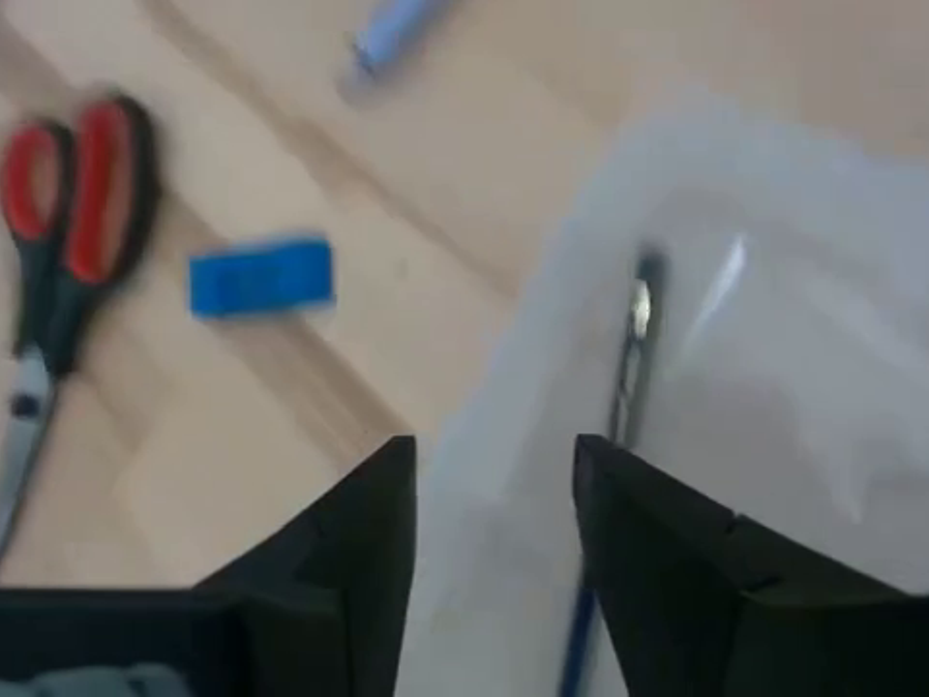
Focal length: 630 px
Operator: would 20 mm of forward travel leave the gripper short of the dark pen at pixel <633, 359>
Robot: yes
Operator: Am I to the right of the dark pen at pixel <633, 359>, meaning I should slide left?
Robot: no
